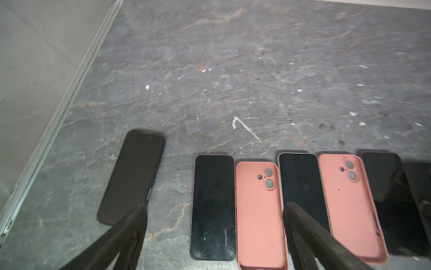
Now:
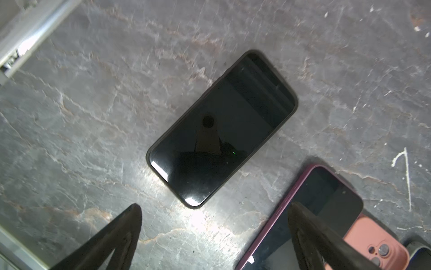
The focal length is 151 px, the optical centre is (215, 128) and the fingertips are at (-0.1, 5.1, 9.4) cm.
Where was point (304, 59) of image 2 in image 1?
[160, 116]
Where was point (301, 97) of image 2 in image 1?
[168, 132]
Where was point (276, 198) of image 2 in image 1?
[184, 189]
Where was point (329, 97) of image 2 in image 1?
[181, 122]
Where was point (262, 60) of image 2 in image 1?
[137, 131]
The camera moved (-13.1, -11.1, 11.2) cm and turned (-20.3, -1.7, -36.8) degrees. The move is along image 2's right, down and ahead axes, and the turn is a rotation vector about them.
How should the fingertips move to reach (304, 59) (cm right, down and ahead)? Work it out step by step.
Same point in image 1: (160, 116)
Lens distortion: small
Corrected for the turn = (160, 116) rotated by (20.3, 1.7, 36.8) degrees = (196, 27)
Disparity in x = 196 - 304 = -108 px
Pixels from centre = 196 - 215 = -19 px
Depth = (focal length * move right - pixels from centre * move ahead) / disparity = (151 * (-13.1) - (-19) * 11.2) / (-108) = (-1978.1 - (-212.8)) / (-108) = -1765.3 / (-108) = 16.3 cm
Right of the camera ~ 9.6 cm
Down from the camera ~ -6.9 cm
From the fingertips = (right, down, depth) - fingertips = (9.6, -6.9, 16.3) - (-0.1, 5.1, 9.4) = (9.7, -12.0, 6.9) cm
Between the fingers? no
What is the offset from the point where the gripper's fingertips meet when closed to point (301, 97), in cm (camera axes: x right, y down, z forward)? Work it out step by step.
Same point in image 1: (168, 132)
Lens distortion: small
Corrected for the turn = (168, 132) rotated by (20.3, 1.7, 36.8) degrees = (194, 50)
Disparity in x = 194 - 301 = -107 px
Pixels from centre = 194 - 215 = -21 px
Depth = (focal length * move right - pixels from centre * move ahead) / disparity = (151 * (-13.1) - (-21) * 11.2) / (-107) = (-1978.1 - (-235.2)) / (-107) = -1742.9 / (-107) = 16.3 cm
Right of the camera ~ 9.3 cm
Down from the camera ~ -3.1 cm
From the fingertips = (right, down, depth) - fingertips = (9.3, -3.1, 16.3) - (-0.1, 5.1, 9.4) = (9.4, -8.2, 6.9) cm
Between the fingers? no
